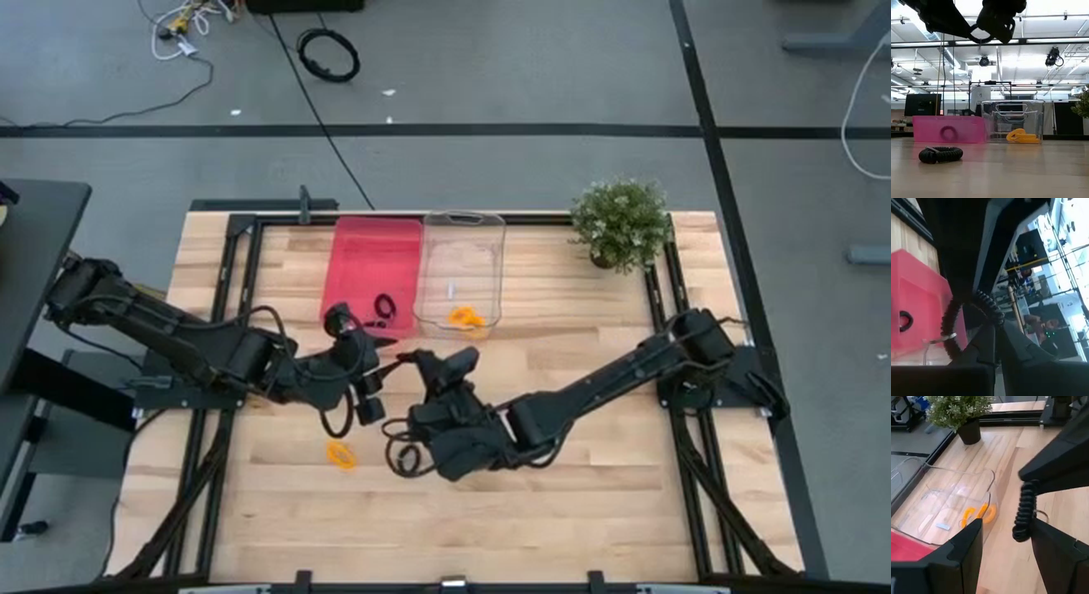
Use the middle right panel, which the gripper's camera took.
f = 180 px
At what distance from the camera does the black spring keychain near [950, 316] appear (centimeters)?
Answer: 11.2
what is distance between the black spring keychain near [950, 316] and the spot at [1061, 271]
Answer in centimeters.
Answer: 422.6
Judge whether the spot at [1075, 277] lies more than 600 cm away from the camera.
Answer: No
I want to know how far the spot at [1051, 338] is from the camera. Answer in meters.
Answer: 3.646
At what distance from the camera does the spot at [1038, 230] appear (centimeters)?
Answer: 306.6
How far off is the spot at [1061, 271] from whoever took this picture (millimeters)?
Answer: 3996
